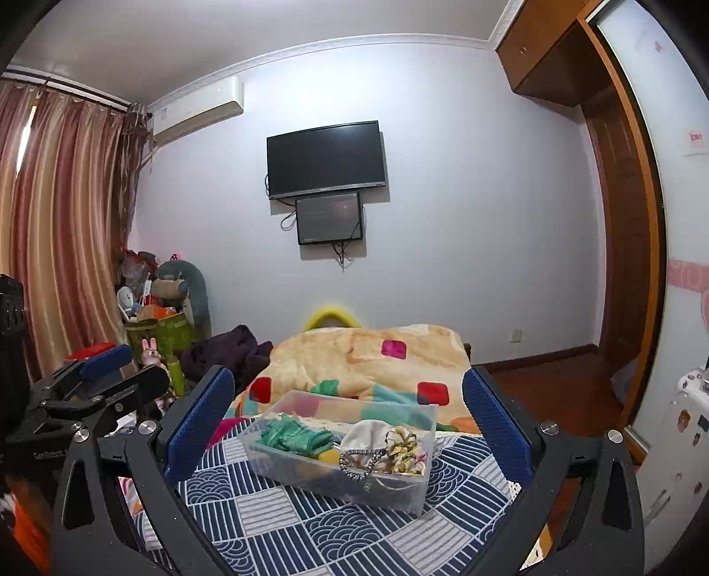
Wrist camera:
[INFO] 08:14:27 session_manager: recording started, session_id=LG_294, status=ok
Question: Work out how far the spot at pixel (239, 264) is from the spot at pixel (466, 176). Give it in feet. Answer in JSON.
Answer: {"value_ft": 5.2}

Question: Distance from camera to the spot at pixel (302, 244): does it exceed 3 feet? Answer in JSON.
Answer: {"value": true}

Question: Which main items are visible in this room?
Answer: Bed, plastic container, wall-mounted screen, curtains, air conditioner, wooden door

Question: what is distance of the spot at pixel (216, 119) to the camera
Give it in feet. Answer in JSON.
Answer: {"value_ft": 5.2}

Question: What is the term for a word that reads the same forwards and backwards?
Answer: A palindrome

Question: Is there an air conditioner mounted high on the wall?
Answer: Yes, there is.

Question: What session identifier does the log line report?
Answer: The log line reports the session identifier LG_294.

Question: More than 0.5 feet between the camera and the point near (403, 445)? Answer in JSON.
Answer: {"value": true}

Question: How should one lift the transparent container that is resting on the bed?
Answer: Grip it firmly by opposite sides and keep it level so that its contents do not spill.

